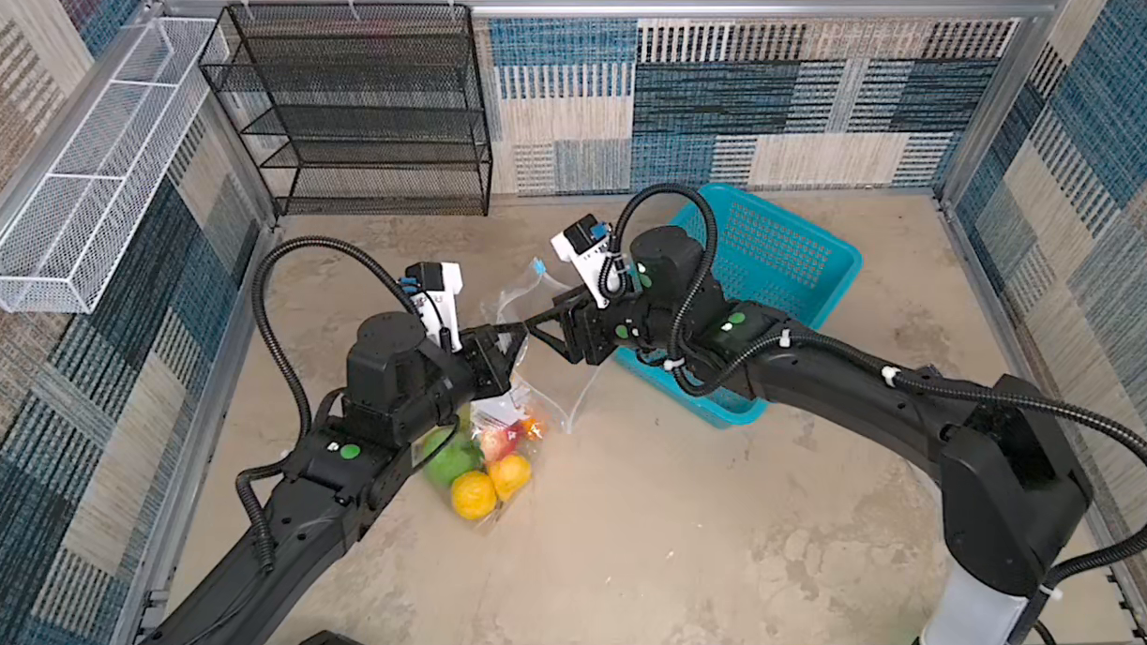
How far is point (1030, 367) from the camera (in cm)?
106.1
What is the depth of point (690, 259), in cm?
64.7
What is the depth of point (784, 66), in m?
1.08
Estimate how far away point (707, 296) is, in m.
0.67
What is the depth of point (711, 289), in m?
0.68
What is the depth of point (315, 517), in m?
0.52
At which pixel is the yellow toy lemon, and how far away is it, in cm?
(511, 474), 87.7 cm
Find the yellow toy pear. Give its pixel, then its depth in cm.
(474, 491), 85.2 cm
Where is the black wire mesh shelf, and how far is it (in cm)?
(343, 109), 112.2 cm
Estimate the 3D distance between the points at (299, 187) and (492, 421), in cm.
54.9
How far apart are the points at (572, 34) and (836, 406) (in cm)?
67.9
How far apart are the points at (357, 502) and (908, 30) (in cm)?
96.0
